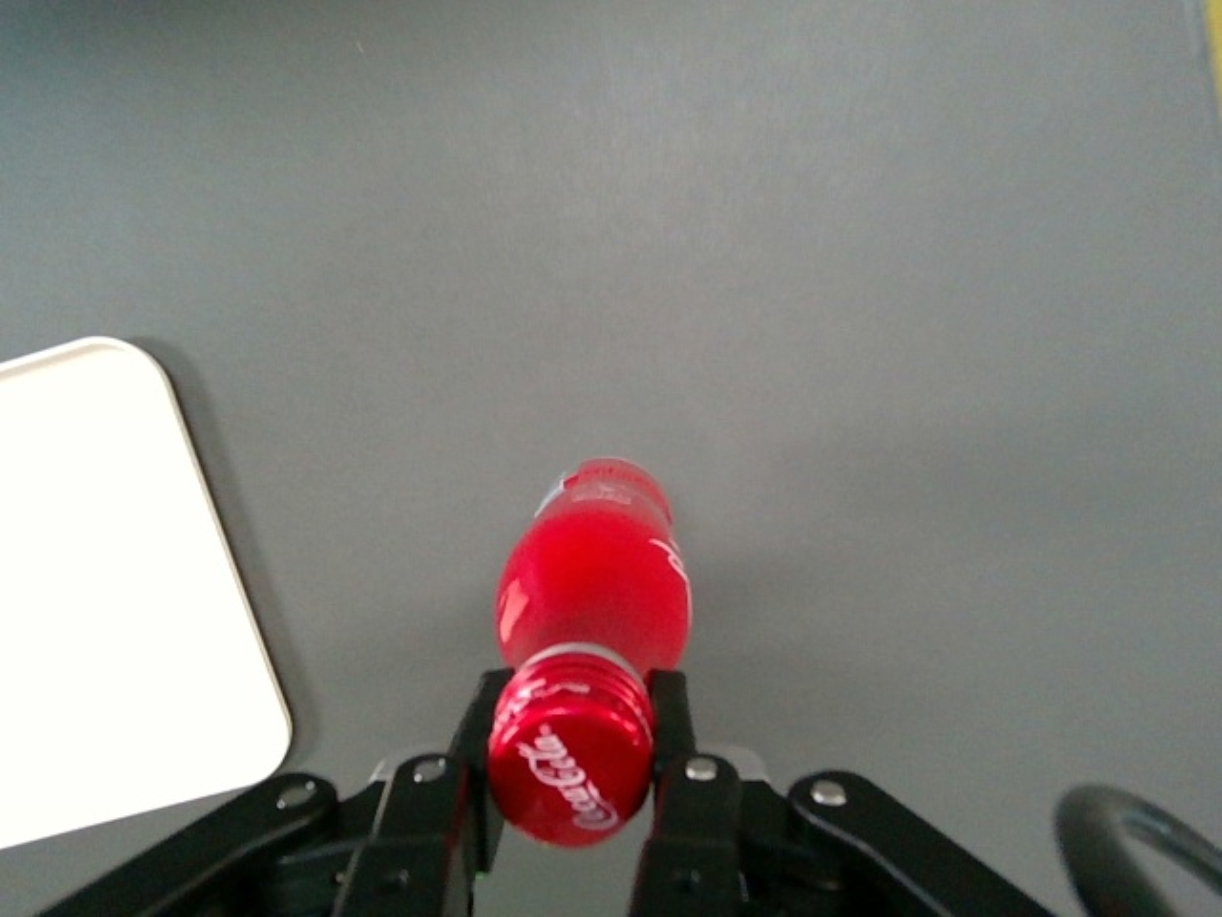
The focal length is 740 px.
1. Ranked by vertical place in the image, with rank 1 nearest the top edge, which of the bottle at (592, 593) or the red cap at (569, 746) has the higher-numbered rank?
The red cap.
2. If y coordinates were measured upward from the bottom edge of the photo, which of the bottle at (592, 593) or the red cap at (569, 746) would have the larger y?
The bottle.
